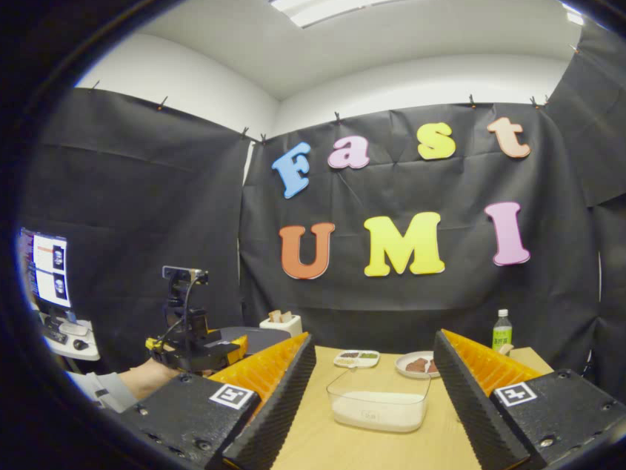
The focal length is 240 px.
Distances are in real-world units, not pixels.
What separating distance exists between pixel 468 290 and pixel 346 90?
7.506ft

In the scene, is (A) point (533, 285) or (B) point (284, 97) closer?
(A) point (533, 285)

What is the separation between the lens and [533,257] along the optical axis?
2.201 ft

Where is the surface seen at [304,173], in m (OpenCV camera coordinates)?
(-0.059, -0.402, 1.359)

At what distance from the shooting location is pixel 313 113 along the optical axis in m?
2.11

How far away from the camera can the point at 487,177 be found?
85.2 centimetres

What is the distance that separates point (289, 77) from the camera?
7.318 ft

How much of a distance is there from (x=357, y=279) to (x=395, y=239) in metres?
0.28

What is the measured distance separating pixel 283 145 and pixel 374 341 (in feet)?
4.63

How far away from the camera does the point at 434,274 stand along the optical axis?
905mm

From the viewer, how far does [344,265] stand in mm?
1119

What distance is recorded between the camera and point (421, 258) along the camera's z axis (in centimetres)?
94.9

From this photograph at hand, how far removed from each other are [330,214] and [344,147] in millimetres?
459

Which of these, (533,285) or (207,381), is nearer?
(207,381)

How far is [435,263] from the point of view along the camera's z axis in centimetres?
91.3

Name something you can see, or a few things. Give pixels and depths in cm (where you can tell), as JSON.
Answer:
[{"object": "small divided dish", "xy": [356, 358], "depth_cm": 77.5}, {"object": "pale wooden worktop", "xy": [378, 460]}]

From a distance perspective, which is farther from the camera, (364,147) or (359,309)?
(364,147)

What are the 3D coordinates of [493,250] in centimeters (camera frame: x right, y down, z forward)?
(73.5, 7.1, 77.3)
